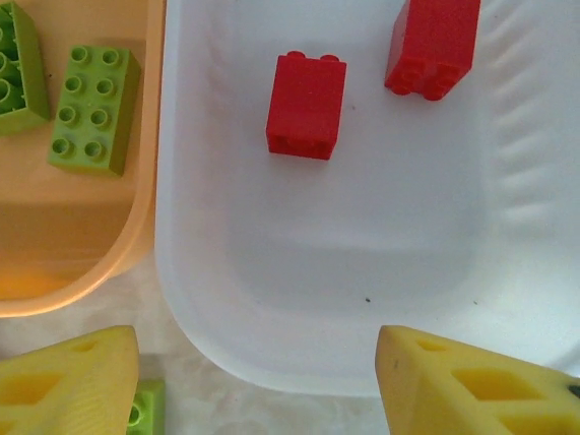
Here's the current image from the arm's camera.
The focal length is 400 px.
Operator: If the green brick located at (1, 53) and the red lego located at (434, 30) exchange spots in this image, where does the green brick located at (1, 53) sit relative to the red lego located at (434, 30), right or left?
Robot: Right
Operator: Which way, right or left, should the view swing so the shot moves off the green brick located at (1, 53) and onto the red lego located at (434, 30)?
Robot: Right
Operator: If the arm reached for the image centre instead of the orange-yellow tub located at (27, 234), which way would it be off from the orange-yellow tub located at (27, 234), right or left?
Robot: Right
